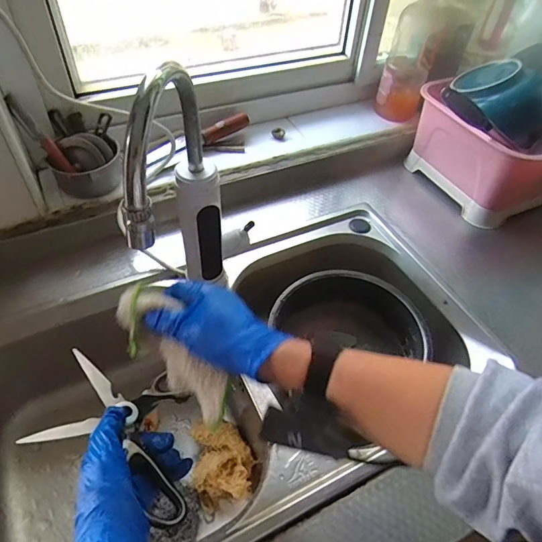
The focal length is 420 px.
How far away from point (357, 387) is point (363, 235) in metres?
0.441

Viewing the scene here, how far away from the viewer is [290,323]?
0.885m

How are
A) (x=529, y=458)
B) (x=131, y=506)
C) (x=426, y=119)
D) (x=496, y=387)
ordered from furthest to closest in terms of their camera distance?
(x=426, y=119) > (x=131, y=506) > (x=496, y=387) > (x=529, y=458)

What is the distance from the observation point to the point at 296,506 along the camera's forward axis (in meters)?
0.450

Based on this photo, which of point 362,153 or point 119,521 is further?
point 362,153

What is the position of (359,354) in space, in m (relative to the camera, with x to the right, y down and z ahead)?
(0.073, 0.069, 0.348)

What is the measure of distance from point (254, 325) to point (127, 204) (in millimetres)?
146

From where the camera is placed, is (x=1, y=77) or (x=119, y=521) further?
(x=1, y=77)

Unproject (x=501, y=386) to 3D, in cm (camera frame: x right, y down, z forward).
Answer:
(16.4, 8.2, 30.0)

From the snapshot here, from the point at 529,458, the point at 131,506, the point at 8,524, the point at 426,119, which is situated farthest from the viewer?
the point at 426,119

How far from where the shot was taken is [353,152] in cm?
83.9

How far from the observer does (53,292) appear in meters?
0.639

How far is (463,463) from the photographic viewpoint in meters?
0.295

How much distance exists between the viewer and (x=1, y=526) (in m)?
0.566

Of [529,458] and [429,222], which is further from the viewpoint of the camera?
[429,222]

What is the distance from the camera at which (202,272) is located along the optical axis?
59.0 cm

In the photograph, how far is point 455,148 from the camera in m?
0.734

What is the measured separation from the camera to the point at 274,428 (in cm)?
32.6

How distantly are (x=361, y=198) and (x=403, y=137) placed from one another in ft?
0.484

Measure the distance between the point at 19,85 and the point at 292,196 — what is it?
0.529 meters

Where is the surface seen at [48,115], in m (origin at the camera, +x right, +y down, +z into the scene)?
(-0.348, -0.244, 0.660)

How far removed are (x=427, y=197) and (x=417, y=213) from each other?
0.037 metres

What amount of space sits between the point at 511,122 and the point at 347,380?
0.658 m
